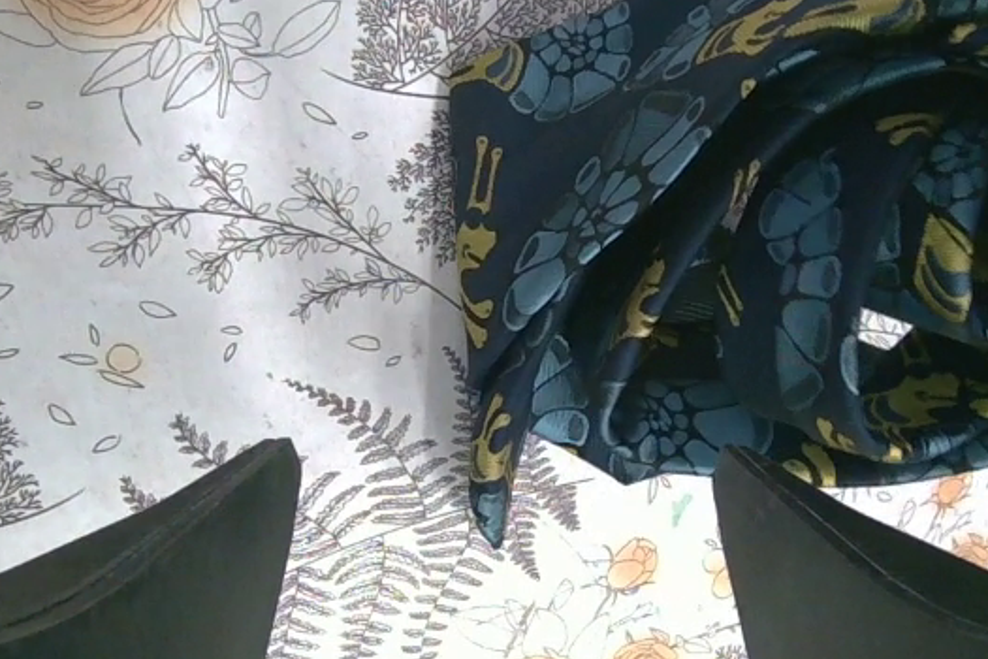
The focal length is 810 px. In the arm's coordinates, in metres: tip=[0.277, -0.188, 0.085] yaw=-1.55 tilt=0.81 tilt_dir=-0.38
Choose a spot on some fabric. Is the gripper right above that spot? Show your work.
Fabric: at (802, 83)
Going straight down, the gripper lands at: (402, 387)
Error right in the image ≈ 0.059 m
Error up in the image ≈ 0.071 m
Image right, in the arm's axes = (cos(yaw), sin(yaw)) = (cos(-1.55), sin(-1.55)) = (0.021, -1.000)
Image up, in the arm's axes = (-sin(yaw), cos(yaw)) = (1.000, 0.021)
Move = error right × image right + error up × image up = 0.059 × (0.021, -1.000) + 0.071 × (1.000, 0.021) = (0.072, -0.058) m
New position = tip + move = (0.277, -0.188) + (0.072, -0.058) = (0.349, -0.246) m
Distance to move = √(0.072² + (-0.058)²) = 0.092 m
Lined up (within 0.02 m)? 0.092 ≥ 0.02, so no
